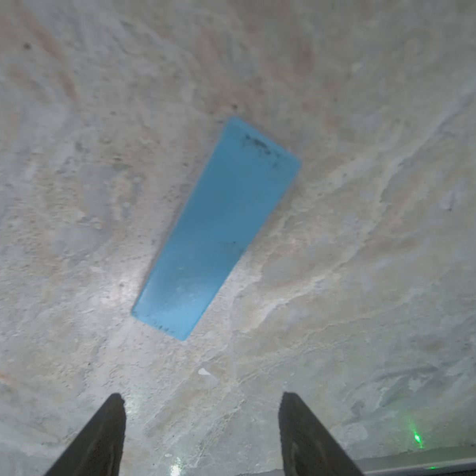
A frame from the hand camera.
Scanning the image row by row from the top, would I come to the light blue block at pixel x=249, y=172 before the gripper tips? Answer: Yes.
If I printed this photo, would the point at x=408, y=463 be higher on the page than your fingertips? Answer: No.
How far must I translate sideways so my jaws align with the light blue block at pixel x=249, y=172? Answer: 16 millimetres to the right.
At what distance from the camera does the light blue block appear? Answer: 93 millimetres.
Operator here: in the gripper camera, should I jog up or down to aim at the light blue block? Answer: Up.
